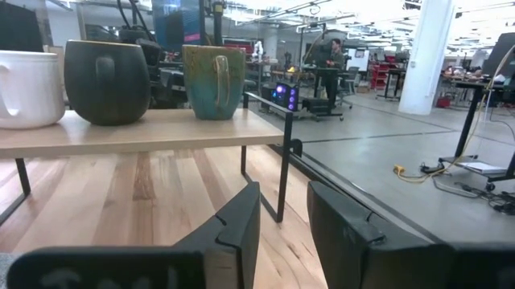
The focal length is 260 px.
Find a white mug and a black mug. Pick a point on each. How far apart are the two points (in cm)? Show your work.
White mug: at (30, 91), depth ≈ 30.7 cm
Black mug: at (106, 71), depth ≈ 31.3 cm
Offset across the image ≈ 9.0 cm
Depth offset = 31.3 − 30.7 = 0.6 cm
Straight-line distance = √(offset across the image² + depth offset²) = √(9.0² + 0.6²) = 9.0 cm
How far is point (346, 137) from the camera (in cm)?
379.8
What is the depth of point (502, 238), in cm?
182.6
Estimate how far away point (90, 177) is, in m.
0.52
